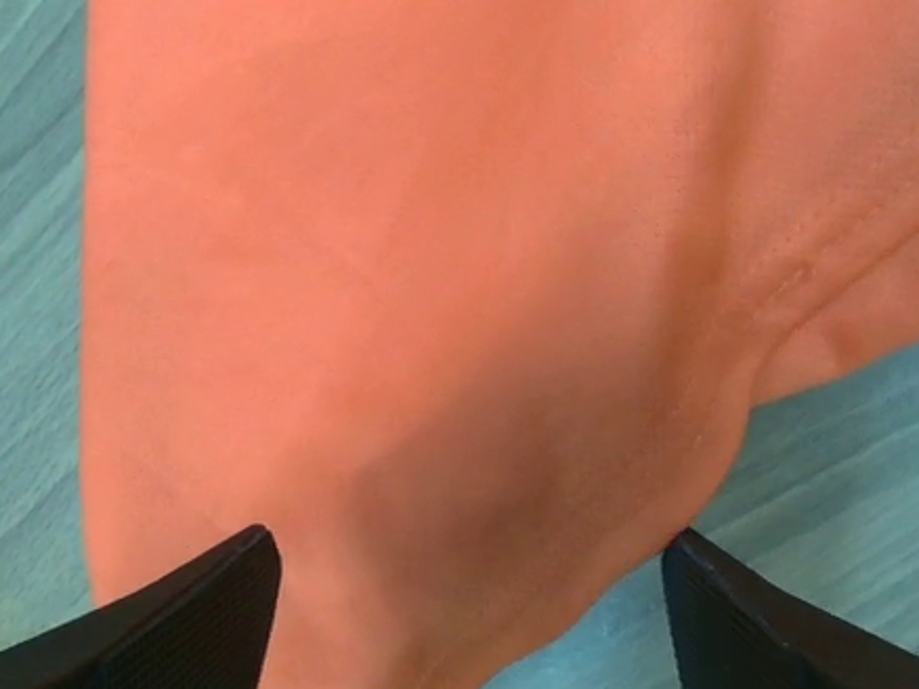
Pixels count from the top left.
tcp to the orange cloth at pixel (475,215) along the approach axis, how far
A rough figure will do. Around 0.06 m forward.
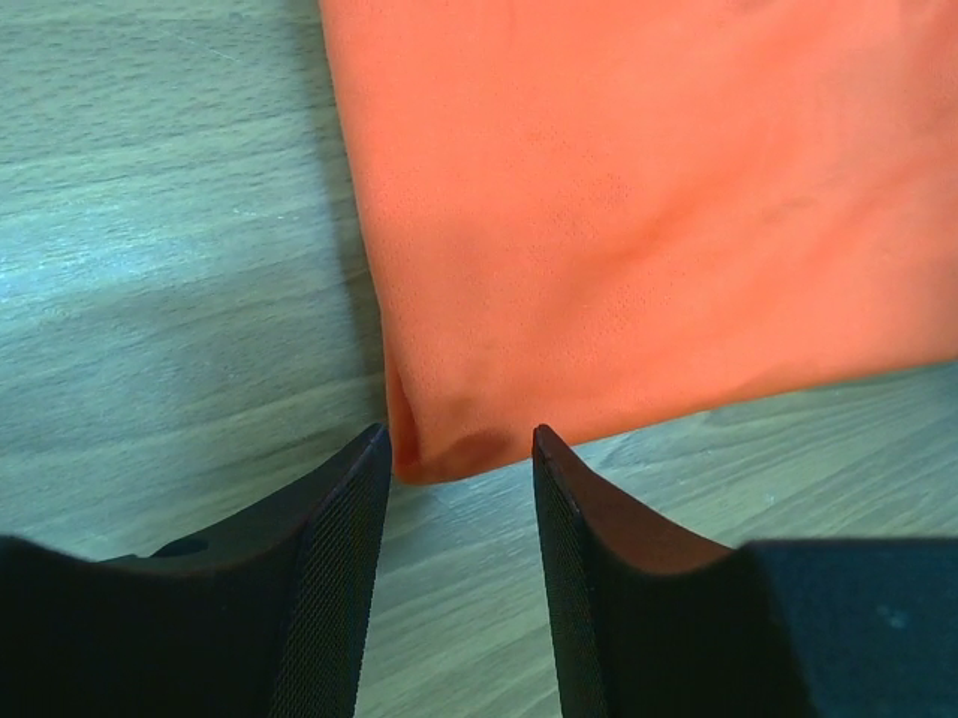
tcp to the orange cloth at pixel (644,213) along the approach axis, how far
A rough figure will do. Around 0.07 m forward.
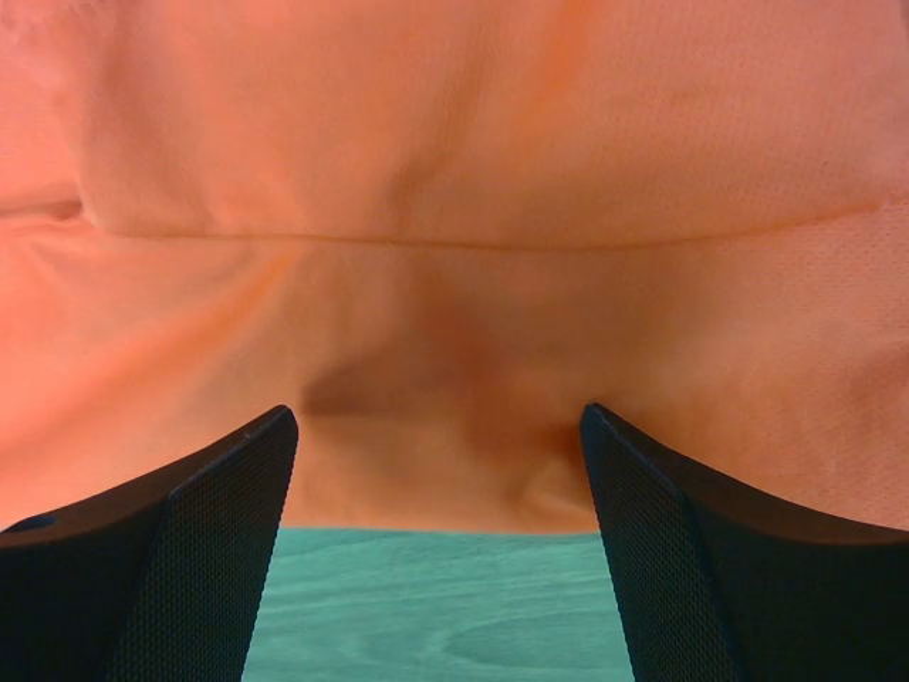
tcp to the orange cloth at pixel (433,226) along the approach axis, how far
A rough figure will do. Around 0.03 m forward.
